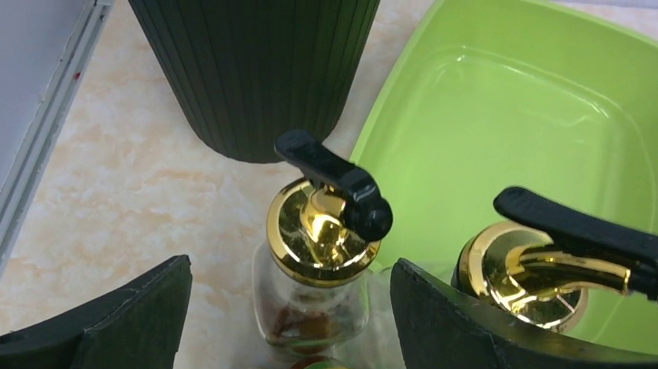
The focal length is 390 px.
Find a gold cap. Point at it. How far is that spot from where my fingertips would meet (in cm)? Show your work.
Where the fingertips would meet: at (286, 268), depth: about 14.9 cm
Gold cap: at (321, 254), depth: about 11.3 cm
Ahead = object depth - fingertip depth = 11.3 - 14.9 = -3.6 cm
Right of the fingertips: about 1.0 cm
Down from the fingertips: about -0.9 cm
Straight-line distance = sqrt(ahead^2 + right^2 + down^2) = sqrt((-3.6)^2 + 1.0^2 + (-0.9)^2) = 3.8 cm
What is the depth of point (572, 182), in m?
0.415
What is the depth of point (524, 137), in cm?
43.6
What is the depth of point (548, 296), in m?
0.108
